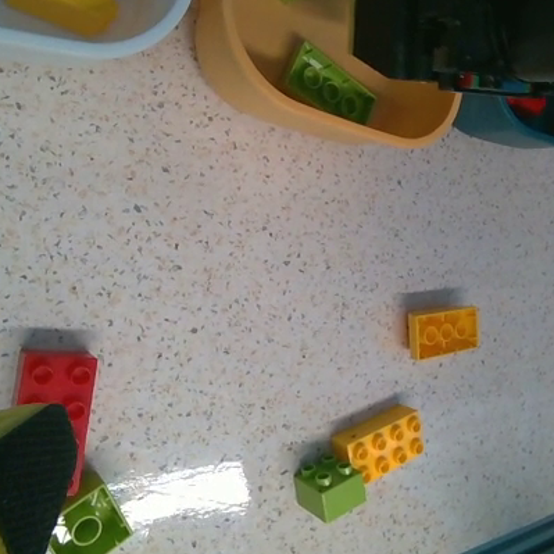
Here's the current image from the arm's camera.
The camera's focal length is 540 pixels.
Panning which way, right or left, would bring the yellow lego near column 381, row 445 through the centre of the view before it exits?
Right

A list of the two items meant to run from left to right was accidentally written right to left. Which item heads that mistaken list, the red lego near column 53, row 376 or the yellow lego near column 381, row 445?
The yellow lego

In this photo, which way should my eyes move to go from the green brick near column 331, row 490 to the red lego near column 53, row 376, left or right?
Left

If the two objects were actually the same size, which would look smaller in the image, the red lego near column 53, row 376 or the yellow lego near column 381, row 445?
The yellow lego

